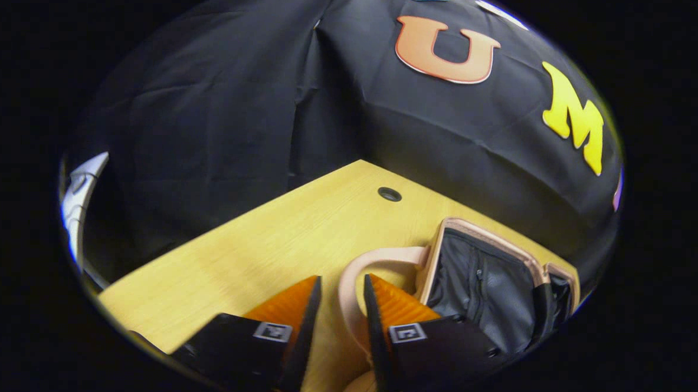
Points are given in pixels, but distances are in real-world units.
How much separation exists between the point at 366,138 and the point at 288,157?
0.240 meters

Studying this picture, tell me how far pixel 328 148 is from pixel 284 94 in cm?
22.1

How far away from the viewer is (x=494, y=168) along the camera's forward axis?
340mm

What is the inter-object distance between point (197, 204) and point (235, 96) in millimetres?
316

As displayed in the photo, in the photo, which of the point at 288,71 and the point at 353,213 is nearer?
the point at 353,213

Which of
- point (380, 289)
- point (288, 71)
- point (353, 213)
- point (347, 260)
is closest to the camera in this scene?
point (380, 289)

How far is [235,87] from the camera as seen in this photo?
30.6cm

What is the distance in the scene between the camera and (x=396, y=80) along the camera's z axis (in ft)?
1.194

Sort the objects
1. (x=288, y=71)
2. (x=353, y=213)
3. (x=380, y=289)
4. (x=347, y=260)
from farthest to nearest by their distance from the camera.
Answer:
(x=288, y=71) > (x=353, y=213) > (x=347, y=260) > (x=380, y=289)

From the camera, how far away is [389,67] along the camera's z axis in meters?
0.356

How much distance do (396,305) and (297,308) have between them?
0.191 feet

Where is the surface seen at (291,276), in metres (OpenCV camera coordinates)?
(-0.064, 0.102, 0.183)

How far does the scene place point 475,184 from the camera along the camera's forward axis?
0.379 metres

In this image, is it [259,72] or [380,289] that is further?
[259,72]

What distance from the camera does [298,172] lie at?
0.558 metres

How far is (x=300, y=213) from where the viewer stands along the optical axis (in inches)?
10.83

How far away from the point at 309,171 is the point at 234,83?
365mm

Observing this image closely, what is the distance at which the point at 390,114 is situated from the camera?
0.407 metres

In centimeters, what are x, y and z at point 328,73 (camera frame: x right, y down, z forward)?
(-5.7, -38.3, 40.8)

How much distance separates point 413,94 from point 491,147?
0.755 feet

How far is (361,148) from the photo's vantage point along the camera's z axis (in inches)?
19.07

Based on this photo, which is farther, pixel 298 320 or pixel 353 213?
pixel 353 213

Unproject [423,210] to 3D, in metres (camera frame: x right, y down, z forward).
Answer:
(0.150, 0.032, 0.354)
